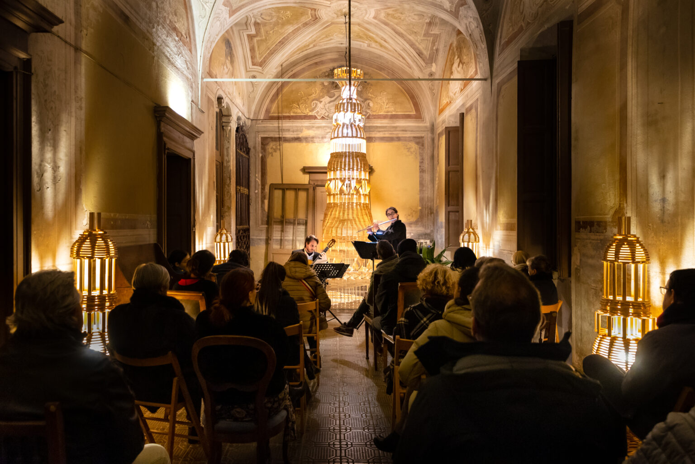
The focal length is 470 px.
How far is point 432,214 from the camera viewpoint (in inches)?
478

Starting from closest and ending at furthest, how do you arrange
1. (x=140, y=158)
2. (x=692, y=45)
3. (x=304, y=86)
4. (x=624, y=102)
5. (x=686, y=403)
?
(x=686, y=403), (x=692, y=45), (x=624, y=102), (x=140, y=158), (x=304, y=86)

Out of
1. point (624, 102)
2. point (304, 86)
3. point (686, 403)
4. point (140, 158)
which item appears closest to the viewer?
point (686, 403)

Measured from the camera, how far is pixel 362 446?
122 inches

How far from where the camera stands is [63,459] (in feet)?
4.86

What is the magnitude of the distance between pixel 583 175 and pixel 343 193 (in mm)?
5581

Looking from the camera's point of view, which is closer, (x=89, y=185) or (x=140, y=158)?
(x=89, y=185)

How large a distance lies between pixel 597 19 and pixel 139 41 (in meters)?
4.88

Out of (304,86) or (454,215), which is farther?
(304,86)

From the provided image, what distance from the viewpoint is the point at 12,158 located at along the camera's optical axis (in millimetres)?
3250

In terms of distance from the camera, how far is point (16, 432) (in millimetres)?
1434

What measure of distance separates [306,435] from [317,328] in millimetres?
1290

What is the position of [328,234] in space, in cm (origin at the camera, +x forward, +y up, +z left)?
(1005, -4, 40)

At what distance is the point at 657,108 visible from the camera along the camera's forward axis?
11.5 feet

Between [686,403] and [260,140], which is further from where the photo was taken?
[260,140]

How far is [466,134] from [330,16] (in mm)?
3885

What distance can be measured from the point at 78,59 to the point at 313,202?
822 centimetres

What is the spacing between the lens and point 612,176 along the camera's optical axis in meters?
4.20

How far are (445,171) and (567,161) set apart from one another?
16.7 ft

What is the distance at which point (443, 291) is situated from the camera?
9.54ft

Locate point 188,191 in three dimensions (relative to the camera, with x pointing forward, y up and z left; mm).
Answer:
(7129, 610, 2429)

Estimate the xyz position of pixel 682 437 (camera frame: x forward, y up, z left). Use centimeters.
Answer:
(118, -52, -84)

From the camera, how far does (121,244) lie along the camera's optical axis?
16.3ft
